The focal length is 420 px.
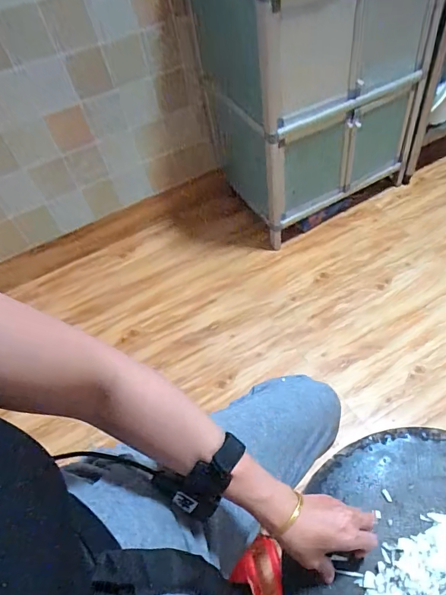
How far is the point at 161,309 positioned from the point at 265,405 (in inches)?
35.25

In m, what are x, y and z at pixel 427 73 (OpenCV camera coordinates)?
(0.609, -0.618, 1.317)

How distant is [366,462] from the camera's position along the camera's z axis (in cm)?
48.3

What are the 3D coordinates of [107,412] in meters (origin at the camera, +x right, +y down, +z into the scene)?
(-0.088, 0.095, 0.344)

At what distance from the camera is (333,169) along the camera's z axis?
54.48 inches

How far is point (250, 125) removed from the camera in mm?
1311

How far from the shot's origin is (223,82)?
1282 millimetres

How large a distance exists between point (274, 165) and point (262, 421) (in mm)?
912

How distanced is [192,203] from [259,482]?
1299 millimetres

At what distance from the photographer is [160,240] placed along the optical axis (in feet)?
5.168

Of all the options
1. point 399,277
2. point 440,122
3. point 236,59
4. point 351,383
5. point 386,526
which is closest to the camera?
point 386,526

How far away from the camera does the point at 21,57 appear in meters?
1.192

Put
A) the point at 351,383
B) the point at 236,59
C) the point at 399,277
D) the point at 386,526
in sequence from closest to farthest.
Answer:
the point at 386,526 → the point at 351,383 → the point at 236,59 → the point at 399,277

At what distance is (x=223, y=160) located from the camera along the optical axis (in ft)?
4.786

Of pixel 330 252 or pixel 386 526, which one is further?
pixel 330 252

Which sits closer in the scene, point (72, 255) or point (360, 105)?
point (360, 105)

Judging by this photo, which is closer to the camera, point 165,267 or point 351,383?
point 351,383

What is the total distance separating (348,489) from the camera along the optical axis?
0.466 metres

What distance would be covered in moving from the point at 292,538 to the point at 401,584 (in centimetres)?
15.6

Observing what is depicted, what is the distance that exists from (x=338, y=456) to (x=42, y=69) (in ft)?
3.733

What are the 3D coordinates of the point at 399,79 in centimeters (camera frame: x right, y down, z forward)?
(50.7, -57.3, 127.7)

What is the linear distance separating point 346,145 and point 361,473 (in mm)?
1110

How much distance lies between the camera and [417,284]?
1.303 meters
